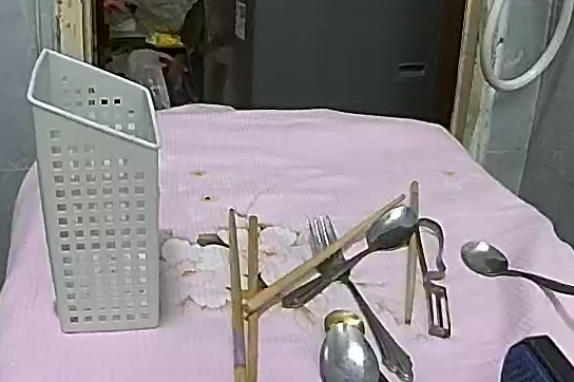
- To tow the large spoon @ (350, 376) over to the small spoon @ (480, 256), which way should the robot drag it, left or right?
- right
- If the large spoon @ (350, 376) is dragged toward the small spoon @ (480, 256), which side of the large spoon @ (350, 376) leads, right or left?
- right
